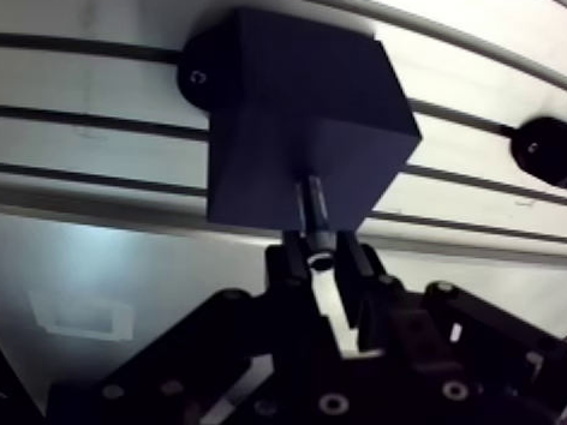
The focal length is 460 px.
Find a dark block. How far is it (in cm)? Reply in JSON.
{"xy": [294, 93], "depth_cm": 17.0}
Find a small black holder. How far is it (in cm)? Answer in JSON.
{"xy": [561, 154], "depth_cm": 25.5}
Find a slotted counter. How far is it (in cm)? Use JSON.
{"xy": [30, 142], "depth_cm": 26.3}
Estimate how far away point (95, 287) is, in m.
0.374
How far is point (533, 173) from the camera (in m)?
0.272
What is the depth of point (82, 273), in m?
0.355
